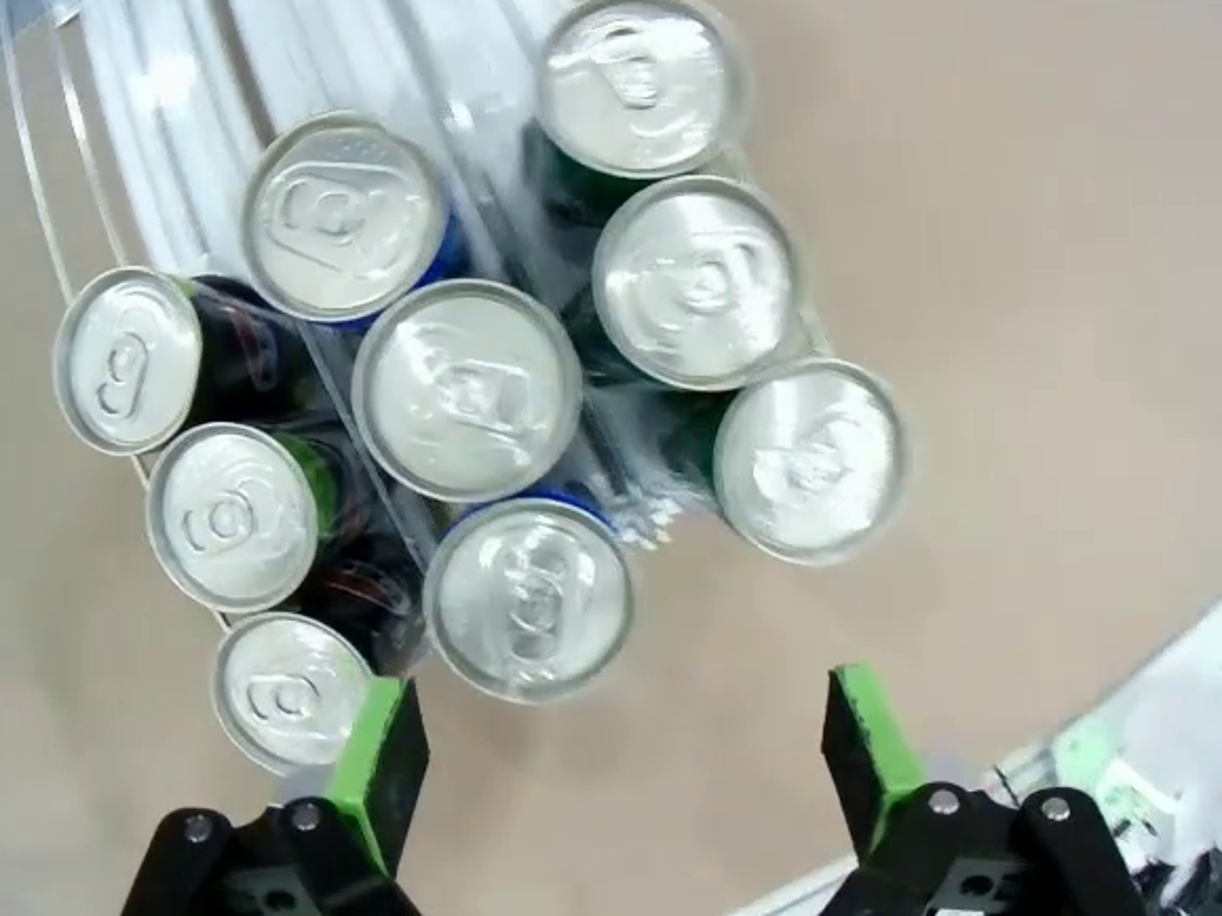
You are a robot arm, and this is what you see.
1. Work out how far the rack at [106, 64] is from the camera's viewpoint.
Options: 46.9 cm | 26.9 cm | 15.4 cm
26.9 cm
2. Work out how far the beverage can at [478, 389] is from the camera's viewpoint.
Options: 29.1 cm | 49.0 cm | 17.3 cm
17.3 cm
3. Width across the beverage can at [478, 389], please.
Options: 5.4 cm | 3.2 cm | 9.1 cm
5.4 cm
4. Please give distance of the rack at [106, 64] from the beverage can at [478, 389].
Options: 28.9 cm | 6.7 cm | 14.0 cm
28.9 cm
